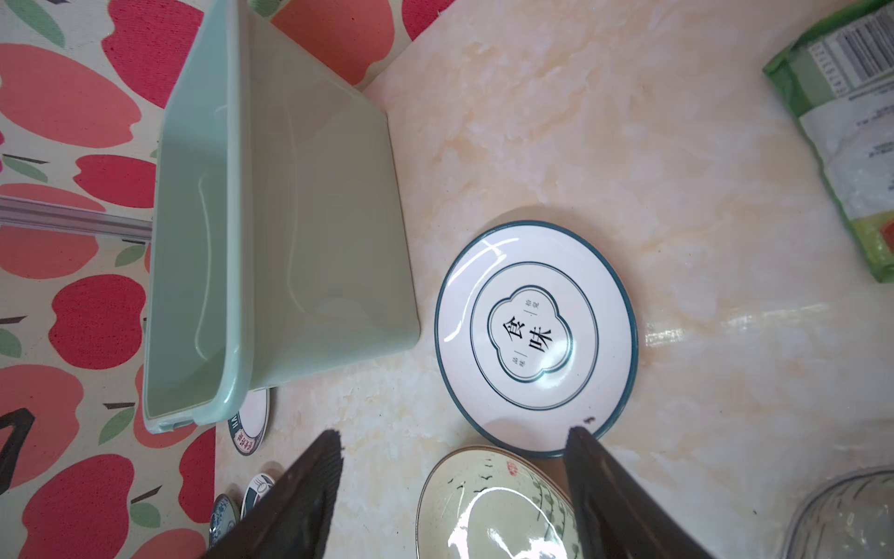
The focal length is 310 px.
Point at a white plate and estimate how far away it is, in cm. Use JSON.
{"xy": [535, 324], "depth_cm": 27.0}
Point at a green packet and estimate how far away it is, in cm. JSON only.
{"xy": [815, 74], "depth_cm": 17.5}
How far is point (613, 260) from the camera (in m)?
0.243
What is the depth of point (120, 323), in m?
0.677
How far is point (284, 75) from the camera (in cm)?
28.8
